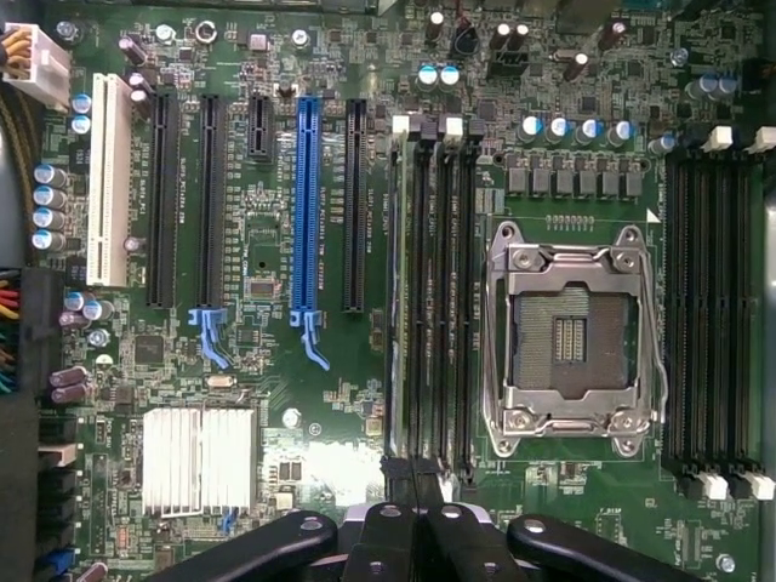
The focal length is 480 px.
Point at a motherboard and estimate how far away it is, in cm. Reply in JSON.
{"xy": [454, 233], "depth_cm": 21.0}
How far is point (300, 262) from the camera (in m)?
0.201
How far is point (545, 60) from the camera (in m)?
0.214
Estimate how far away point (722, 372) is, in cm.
21.3
